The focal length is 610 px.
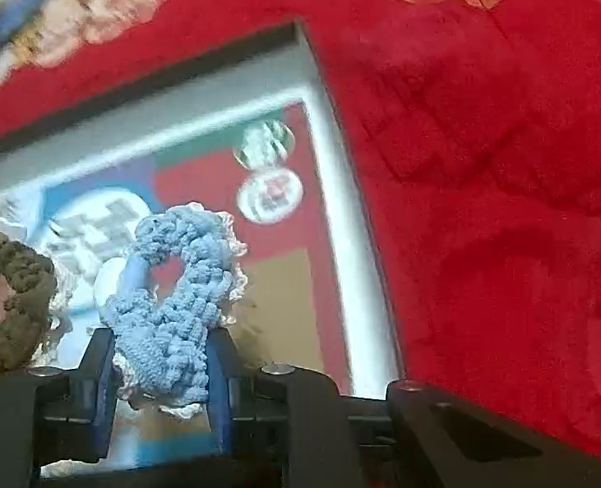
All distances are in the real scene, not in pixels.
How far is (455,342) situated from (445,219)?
5.4 centimetres

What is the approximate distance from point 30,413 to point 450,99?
23.3 cm

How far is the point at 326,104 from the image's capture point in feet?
0.989

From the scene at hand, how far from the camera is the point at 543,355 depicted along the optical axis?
19.9 cm

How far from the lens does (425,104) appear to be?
27.6 cm

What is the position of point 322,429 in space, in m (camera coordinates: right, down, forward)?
(0.004, 0.025, 0.081)

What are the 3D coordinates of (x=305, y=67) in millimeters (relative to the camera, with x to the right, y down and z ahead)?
(4, -91, 312)

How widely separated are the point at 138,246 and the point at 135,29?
0.318 metres

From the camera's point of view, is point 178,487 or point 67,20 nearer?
point 178,487

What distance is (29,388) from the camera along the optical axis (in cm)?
8.4

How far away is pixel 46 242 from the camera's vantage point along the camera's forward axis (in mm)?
307

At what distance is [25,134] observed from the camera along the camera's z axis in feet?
1.083

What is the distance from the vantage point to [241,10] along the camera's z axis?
15.49 inches

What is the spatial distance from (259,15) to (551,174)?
233 mm

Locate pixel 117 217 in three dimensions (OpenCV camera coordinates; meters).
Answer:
(-0.092, -0.013, 0.302)

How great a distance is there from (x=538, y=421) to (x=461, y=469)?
0.442 ft

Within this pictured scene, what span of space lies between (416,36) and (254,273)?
14.9cm

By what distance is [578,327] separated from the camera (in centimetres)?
19.9

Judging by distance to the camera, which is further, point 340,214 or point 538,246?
point 340,214

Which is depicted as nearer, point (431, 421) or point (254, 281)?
point (431, 421)

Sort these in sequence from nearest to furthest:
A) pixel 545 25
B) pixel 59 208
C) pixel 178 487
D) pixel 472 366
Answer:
pixel 178 487 < pixel 472 366 < pixel 545 25 < pixel 59 208

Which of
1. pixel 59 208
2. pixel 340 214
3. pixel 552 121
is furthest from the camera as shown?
pixel 59 208

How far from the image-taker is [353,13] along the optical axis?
1.114 feet
